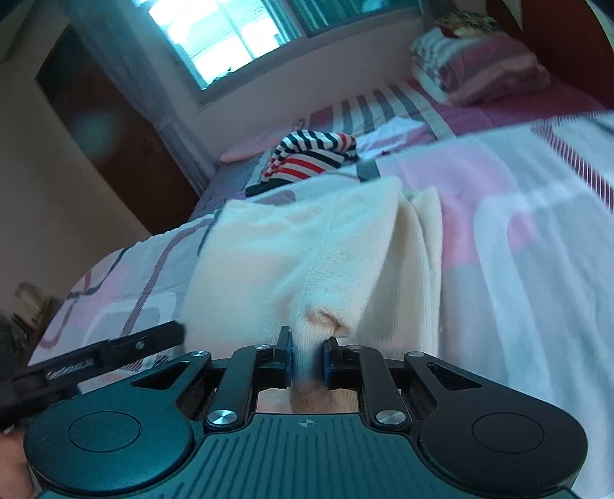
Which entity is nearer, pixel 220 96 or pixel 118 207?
pixel 220 96

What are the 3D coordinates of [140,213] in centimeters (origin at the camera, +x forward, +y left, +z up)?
(233.8, 150.9, 47.0)

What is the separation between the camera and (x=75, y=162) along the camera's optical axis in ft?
6.063

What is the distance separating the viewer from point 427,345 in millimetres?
125

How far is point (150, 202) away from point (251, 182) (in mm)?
1486

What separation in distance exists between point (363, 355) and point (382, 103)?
1.451 metres

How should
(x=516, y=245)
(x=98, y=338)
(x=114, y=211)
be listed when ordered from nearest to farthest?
(x=516, y=245) < (x=98, y=338) < (x=114, y=211)

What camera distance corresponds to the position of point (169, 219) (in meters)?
2.333

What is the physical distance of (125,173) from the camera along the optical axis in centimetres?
203.2

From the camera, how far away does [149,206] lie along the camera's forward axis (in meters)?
2.255

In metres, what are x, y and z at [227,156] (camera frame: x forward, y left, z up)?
(1.567, 0.442, 0.628)

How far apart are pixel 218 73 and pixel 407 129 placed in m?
1.527

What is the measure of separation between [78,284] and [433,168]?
2.628 feet

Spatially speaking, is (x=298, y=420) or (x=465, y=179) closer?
(x=298, y=420)

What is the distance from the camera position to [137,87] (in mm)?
1388

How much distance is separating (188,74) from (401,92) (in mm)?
1408

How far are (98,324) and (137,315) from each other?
0.135 metres

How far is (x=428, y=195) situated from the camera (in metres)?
0.218

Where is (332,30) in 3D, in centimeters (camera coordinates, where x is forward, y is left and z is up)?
(125.1, -17.5, 134.8)

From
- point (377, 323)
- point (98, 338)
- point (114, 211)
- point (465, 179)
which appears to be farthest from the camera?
point (114, 211)

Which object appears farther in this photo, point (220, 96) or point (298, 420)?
point (220, 96)

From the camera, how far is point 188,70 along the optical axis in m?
1.539

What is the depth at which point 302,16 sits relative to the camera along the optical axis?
1.244 metres
